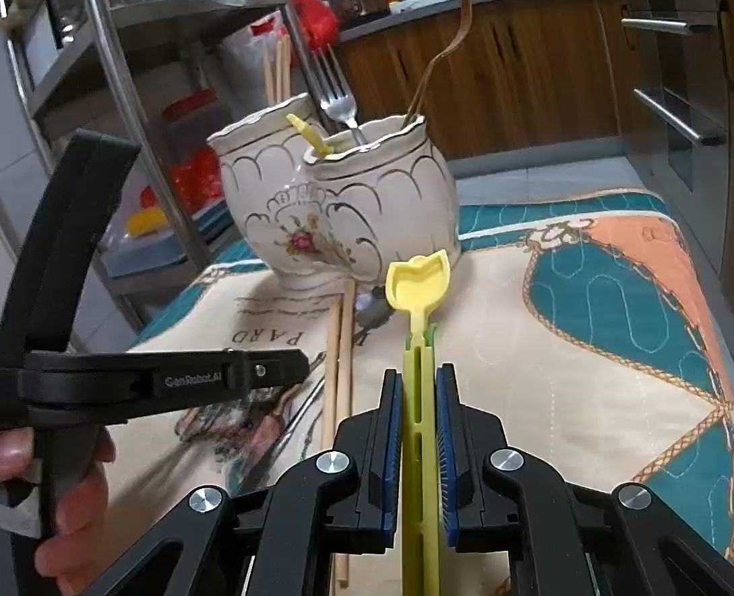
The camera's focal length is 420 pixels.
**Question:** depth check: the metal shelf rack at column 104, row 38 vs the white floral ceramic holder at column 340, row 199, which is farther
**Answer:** The metal shelf rack sits farther back.

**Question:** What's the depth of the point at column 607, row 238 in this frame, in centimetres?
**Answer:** Roughly 22.6 cm from the viewpoint.

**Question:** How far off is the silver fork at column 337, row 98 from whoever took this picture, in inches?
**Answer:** The camera is 11.0 in from the silver fork at column 337, row 98.

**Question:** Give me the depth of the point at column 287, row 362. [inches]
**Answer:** Its depth is about 8.1 in.

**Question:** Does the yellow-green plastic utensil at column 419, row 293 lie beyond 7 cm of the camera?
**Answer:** yes

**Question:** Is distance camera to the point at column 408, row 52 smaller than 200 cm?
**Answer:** yes

